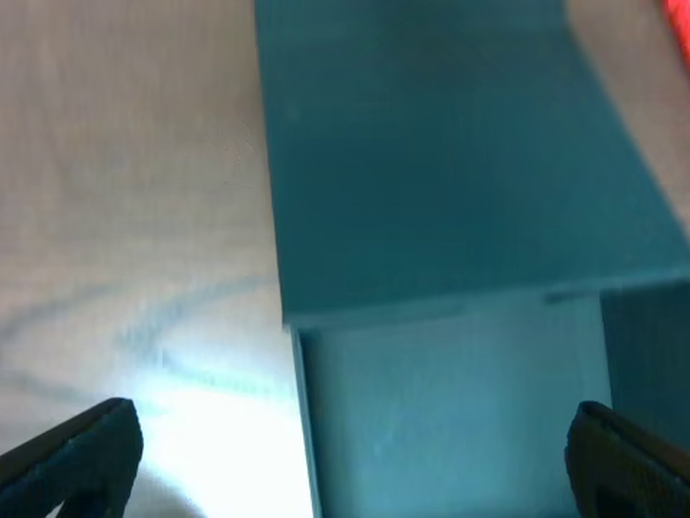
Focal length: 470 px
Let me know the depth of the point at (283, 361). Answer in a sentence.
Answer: I'd estimate 27.9 centimetres.
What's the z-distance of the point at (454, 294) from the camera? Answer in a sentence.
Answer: It's 20.6 centimetres away.
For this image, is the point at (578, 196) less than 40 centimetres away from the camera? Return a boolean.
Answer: True
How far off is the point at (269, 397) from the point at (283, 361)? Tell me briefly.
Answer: Roughly 2.3 centimetres.
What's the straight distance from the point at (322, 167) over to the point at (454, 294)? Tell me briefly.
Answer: ~9.4 centimetres
